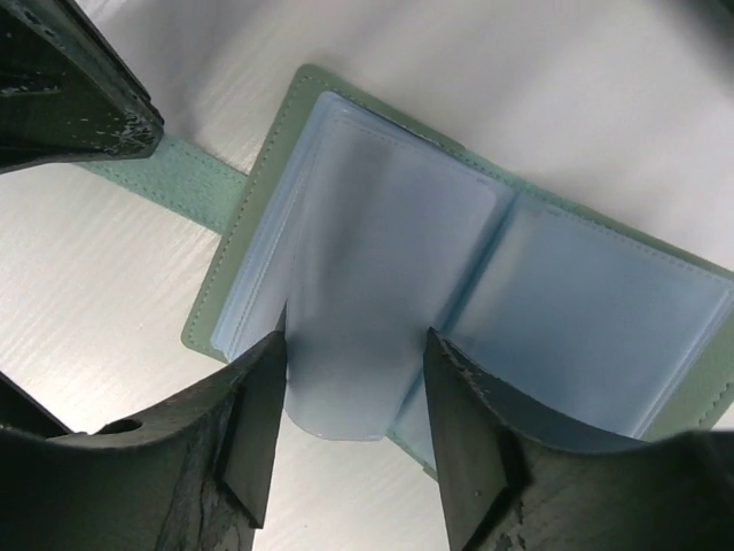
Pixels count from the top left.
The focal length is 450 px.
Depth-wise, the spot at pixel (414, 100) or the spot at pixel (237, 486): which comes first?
the spot at pixel (237, 486)

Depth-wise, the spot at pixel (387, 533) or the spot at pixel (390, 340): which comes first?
the spot at pixel (390, 340)

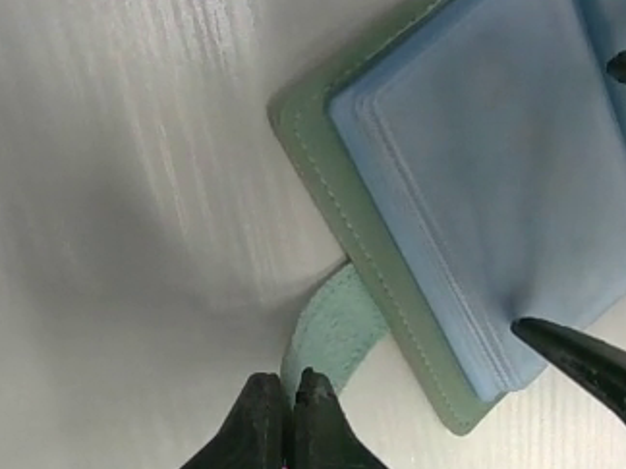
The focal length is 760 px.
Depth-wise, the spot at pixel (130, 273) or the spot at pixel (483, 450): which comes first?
the spot at pixel (130, 273)

